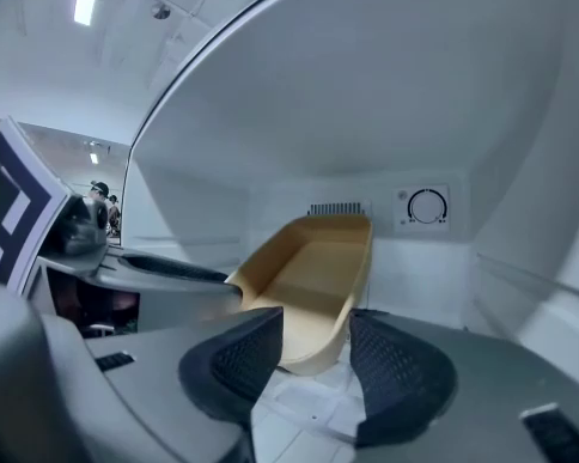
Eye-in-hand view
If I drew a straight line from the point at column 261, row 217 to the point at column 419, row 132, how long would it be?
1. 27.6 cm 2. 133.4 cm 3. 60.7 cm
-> 1
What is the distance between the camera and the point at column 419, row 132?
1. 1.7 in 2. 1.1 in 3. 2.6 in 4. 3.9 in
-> 4
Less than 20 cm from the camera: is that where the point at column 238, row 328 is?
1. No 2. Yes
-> 2
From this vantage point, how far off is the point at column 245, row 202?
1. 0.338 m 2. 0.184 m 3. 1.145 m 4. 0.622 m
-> 1
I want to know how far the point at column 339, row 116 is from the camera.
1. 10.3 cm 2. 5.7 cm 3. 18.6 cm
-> 1
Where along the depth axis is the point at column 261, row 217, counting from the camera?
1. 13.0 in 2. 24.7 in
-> 1
